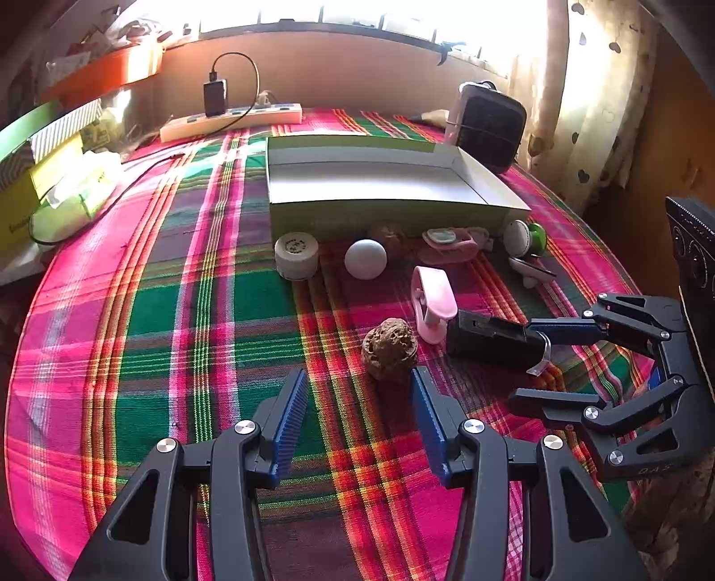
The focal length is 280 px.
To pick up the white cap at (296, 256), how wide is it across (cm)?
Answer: Around 2.6 centimetres, I'd say.
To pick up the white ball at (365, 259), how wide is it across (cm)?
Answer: Around 2.6 centimetres, I'd say.
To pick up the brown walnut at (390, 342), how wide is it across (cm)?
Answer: Around 2.5 centimetres, I'd say.
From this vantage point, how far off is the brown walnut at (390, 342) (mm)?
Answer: It's about 117 millimetres away.
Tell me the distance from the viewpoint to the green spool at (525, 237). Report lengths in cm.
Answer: The green spool at (525, 237) sits about 20.1 centimetres away.
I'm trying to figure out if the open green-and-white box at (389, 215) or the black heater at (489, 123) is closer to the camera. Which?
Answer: The nearer one is the open green-and-white box.
